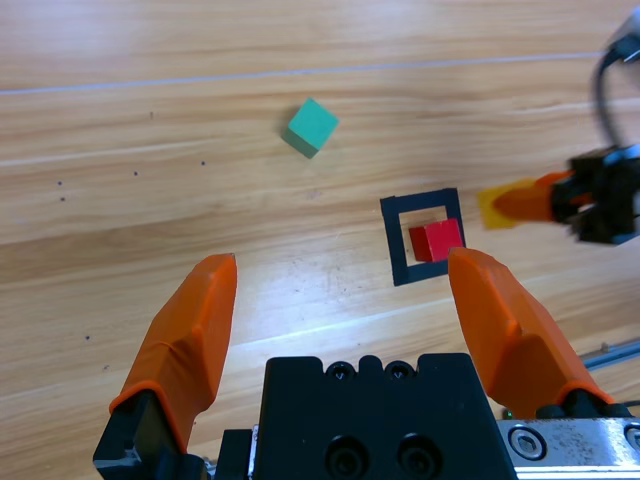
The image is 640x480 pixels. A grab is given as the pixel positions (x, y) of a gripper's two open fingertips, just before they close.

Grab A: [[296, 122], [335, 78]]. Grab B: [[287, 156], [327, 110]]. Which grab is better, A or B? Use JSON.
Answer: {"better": "B", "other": "finger_hits_object"}

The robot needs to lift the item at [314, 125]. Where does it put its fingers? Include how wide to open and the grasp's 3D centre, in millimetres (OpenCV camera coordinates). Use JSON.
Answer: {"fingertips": [[284, 115], [330, 150]], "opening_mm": 62, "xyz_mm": [-12, -119, 427]}

